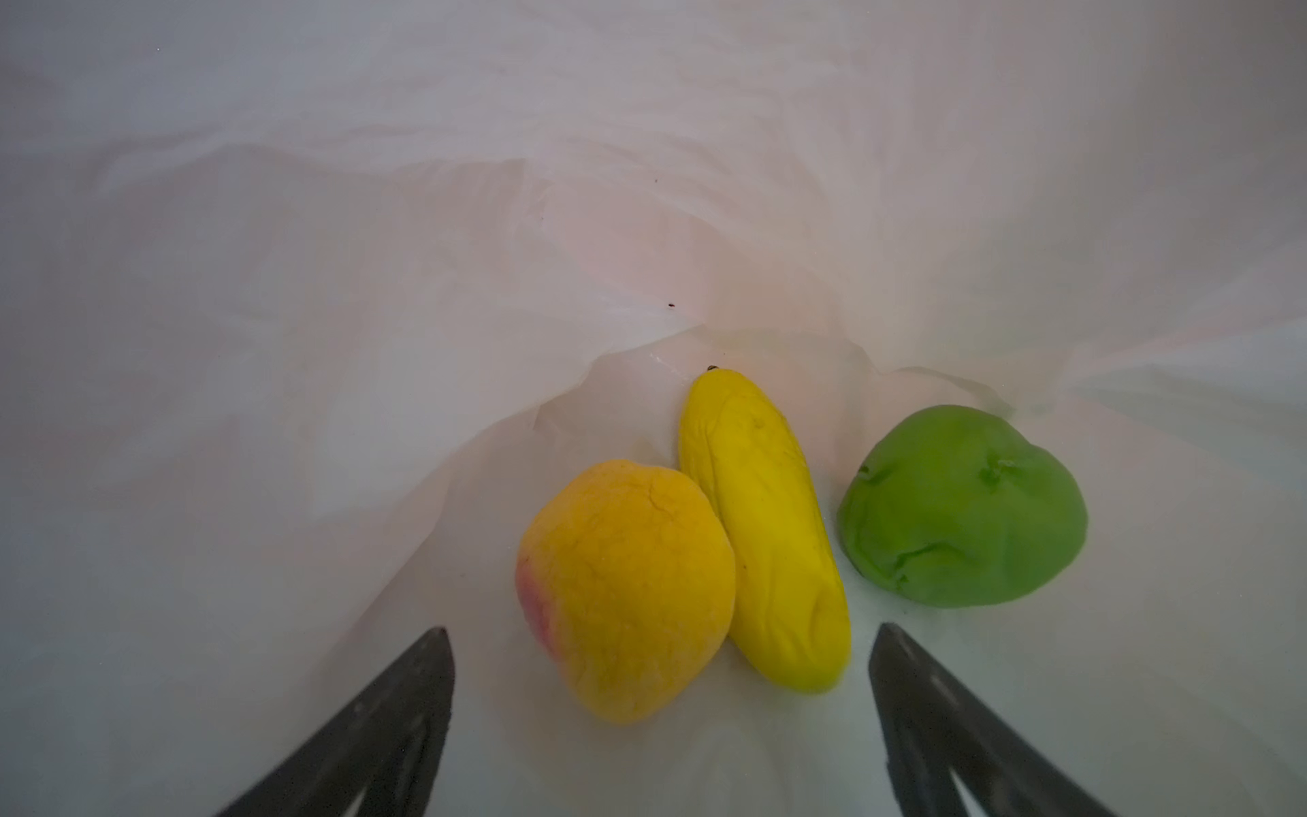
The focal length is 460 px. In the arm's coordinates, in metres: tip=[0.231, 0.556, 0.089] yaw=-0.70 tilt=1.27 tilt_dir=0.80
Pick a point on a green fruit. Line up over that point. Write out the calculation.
Green fruit: at (964, 517)
Where the gripper would land: (633, 686)
Offset right in the image ≈ 0.108 m
Offset up in the image ≈ 0.048 m
Image right, in the arm's axes = (cos(yaw), sin(yaw)) = (cos(-0.70), sin(-0.70)) = (0.765, -0.644)
Image up, in the arm's axes = (-sin(yaw), cos(yaw)) = (0.644, 0.765)
Move = offset right × image right + offset up × image up = 0.108 × (0.765, -0.644) + 0.048 × (0.644, 0.765) = (0.114, -0.033) m
Goal = tip + move = (0.231, 0.556) + (0.114, -0.033) = (0.345, 0.523) m
Distance to move = √(0.114² + (-0.033)²) = 0.119 m
Lined up before the move (within 0.02 m)? 0.119 ≥ 0.02, so no
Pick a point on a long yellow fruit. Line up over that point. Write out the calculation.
Long yellow fruit: at (742, 457)
Where the gripper would land: (633, 686)
Offset right in the image ≈ 0.040 m
Offset up in the image ≈ 0.073 m
Image right, in the arm's axes = (cos(yaw), sin(yaw)) = (cos(-0.70), sin(-0.70)) = (0.765, -0.644)
Image up, in the arm's axes = (-sin(yaw), cos(yaw)) = (0.644, 0.765)
Move = offset right × image right + offset up × image up = 0.040 × (0.765, -0.644) + 0.073 × (0.644, 0.765) = (0.078, 0.030) m
Goal = tip + move = (0.231, 0.556) + (0.078, 0.030) = (0.309, 0.586) m
Distance to move = √(0.078² + 0.030²) = 0.084 m
Lined up before the move (within 0.02 m)? 0.084 ≥ 0.02, so no
